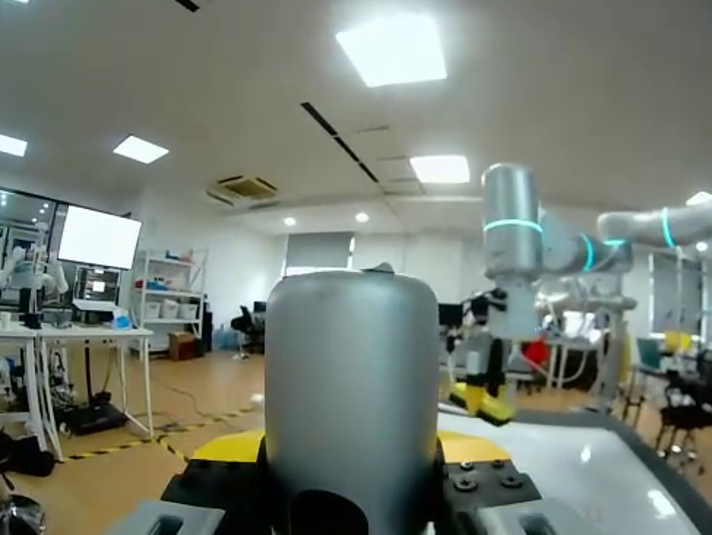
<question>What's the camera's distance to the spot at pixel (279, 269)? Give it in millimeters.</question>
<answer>6212</answer>
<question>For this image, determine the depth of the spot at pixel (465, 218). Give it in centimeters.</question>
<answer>454.2</answer>
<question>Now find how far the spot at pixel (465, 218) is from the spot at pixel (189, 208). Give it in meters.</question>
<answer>4.500</answer>
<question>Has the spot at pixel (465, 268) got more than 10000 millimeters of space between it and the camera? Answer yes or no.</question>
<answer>no</answer>
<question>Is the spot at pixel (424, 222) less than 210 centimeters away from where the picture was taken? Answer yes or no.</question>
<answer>no</answer>
